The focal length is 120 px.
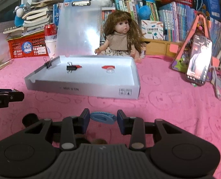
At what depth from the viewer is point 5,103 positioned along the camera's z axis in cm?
12.7

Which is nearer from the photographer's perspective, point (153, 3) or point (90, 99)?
point (90, 99)

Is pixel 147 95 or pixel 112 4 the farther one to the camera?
pixel 112 4

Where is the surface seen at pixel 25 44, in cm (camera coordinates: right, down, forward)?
(-54.1, -28.1, 58.1)

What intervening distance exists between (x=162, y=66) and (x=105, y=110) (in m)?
0.35

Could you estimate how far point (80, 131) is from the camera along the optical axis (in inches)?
3.59

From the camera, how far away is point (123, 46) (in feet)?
1.65

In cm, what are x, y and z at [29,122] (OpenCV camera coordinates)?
(-14.6, 6.2, 17.8)

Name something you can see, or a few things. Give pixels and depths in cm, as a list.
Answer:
- blue oval toothed hair clip (103,117): 14.8 cm

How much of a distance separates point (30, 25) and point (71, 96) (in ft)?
1.92

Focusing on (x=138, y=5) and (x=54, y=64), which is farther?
(x=138, y=5)

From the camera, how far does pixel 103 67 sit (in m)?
0.41

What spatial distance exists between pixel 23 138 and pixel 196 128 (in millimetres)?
254

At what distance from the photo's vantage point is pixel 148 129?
0.09 meters

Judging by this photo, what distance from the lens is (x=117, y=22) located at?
1.441ft

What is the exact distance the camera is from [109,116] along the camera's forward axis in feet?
0.48

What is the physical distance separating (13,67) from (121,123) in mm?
622

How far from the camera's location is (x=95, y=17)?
51.3 cm
